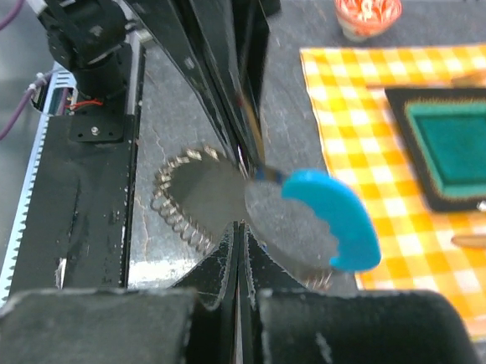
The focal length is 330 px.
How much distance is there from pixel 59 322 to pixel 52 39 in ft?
1.419

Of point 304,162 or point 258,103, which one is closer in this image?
point 258,103

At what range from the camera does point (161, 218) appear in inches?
15.50

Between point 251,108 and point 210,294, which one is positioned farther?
point 251,108

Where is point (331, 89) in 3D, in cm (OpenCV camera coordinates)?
(13.8, -14.4, 51.3)

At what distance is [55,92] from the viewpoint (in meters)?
0.486

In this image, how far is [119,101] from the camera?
1.546ft

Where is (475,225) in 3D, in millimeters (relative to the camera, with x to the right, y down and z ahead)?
(294, 55, 409)

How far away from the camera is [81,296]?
0.034 meters

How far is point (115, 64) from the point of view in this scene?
44.8 cm

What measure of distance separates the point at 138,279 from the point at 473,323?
1.202 feet

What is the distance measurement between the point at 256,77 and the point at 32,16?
0.594m

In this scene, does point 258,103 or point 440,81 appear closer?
point 258,103

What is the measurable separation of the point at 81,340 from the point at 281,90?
512mm

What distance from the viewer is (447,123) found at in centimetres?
48.2

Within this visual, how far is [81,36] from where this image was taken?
1.199ft

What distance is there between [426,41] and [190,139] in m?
0.474

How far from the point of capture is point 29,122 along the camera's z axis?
17.86 inches

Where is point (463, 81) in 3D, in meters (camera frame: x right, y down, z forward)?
(0.366, -0.167, 0.540)

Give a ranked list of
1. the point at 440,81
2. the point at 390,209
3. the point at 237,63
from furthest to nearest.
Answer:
the point at 440,81, the point at 390,209, the point at 237,63

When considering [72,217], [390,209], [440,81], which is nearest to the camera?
[72,217]

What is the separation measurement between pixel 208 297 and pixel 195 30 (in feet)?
0.330

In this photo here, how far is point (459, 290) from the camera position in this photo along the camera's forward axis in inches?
14.41
